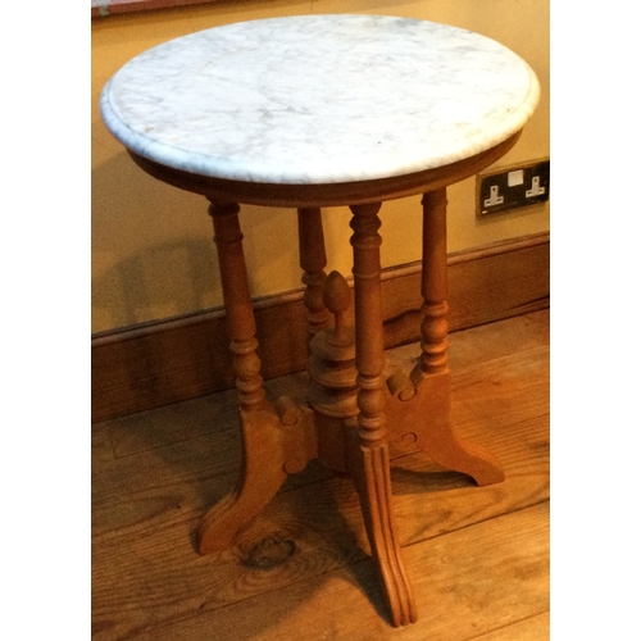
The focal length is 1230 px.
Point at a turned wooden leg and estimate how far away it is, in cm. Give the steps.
Pixel: (373, 419)
Edges: (358, 208), (396, 623)
Size in the image = sqrt((396 - 358)**2 + (623 - 208)**2) = 417 px
Actual size ~ 55.6 cm
Depth = focal length * actual size / size in the image = 1230 * 55.6 / 417 = 164.0 cm
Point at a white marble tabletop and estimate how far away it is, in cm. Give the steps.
Pixel: (319, 100)
Edges: (100, 104), (535, 89)
Size in the image = sqrt((535 - 100)**2 + (104 - 89)**2) = 435 px
Actual size ~ 50.7 cm
Depth = focal length * actual size / size in the image = 1230 * 50.7 / 435 = 143.4 cm
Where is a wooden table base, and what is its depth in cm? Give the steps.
Pixel: (344, 389)
Edges: (351, 208), (394, 623)
Size in the image = sqrt((394 - 351)**2 + (623 - 208)**2) = 417 px
Actual size ~ 58.4 cm
Depth = focal length * actual size / size in the image = 1230 * 58.4 / 417 = 172.3 cm
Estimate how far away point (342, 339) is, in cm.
169.5
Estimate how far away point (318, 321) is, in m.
1.855
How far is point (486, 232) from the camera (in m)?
2.151
